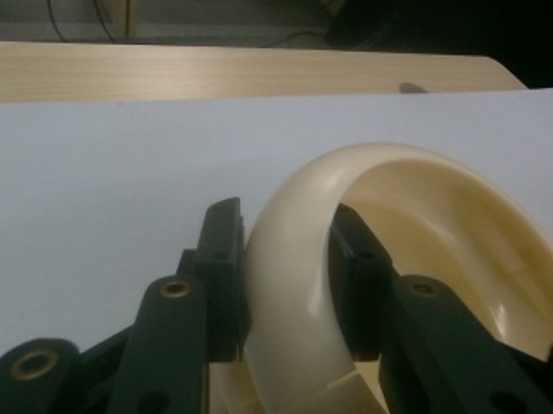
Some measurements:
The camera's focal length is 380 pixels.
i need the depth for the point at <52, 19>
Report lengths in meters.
around 1.214 m
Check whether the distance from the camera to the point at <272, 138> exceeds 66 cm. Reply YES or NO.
NO
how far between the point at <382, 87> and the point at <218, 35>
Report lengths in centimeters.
around 134.0 cm
